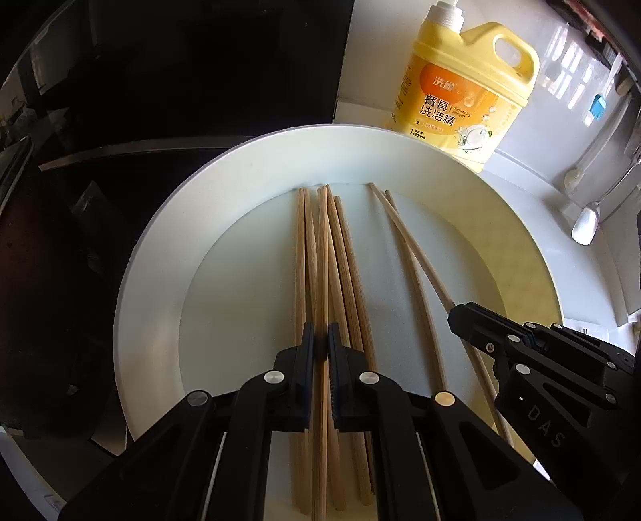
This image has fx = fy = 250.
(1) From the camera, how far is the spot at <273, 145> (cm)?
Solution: 15.3
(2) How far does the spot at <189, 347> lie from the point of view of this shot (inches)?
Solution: 5.3
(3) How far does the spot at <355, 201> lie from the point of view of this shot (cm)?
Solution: 19.9
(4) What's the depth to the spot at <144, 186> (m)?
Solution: 0.221
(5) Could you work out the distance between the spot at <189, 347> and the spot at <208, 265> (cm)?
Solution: 5.9
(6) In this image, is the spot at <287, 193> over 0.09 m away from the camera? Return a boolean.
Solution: True
